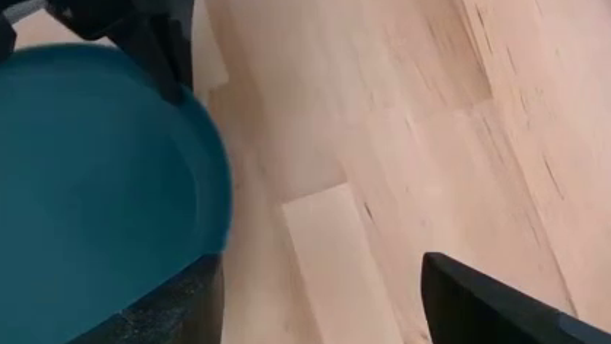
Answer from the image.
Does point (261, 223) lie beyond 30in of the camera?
no
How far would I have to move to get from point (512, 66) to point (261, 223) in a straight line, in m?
0.167
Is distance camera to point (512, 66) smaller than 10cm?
no
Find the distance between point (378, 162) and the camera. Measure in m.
0.269
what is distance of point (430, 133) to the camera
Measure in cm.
27.0
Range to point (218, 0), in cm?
28.8
